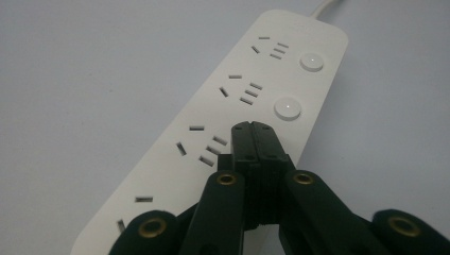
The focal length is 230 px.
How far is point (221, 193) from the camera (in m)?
0.065
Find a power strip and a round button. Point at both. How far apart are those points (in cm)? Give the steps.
Power strip: at (266, 87), depth ~ 13.7 cm
Round button: at (288, 107), depth ~ 12.6 cm
Difference in the image plane ~ 1.6 cm
Depth difference = 13.7 - 12.6 = 1.1 cm
Straight-line distance = sqrt(difference in the image plane**2 + depth difference**2) = sqrt(1.6**2 + 1.1**2) = 1.9 cm
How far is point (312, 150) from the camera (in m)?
0.148
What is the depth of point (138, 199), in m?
0.102
